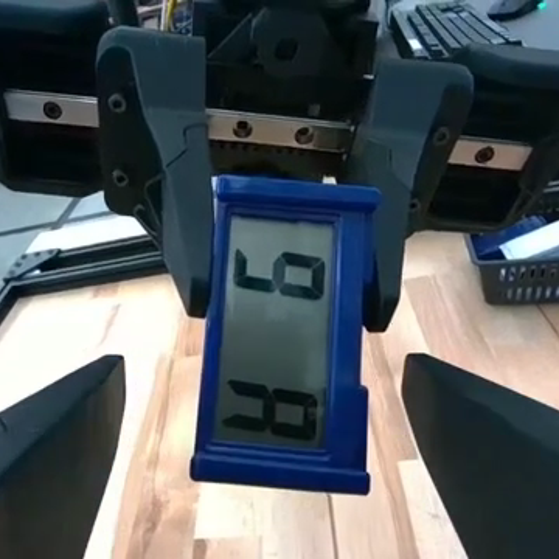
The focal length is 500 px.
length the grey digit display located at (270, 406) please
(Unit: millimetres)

Roughly 43 mm at its longest.

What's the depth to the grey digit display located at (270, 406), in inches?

3.8 in from the camera.

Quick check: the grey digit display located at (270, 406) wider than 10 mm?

yes

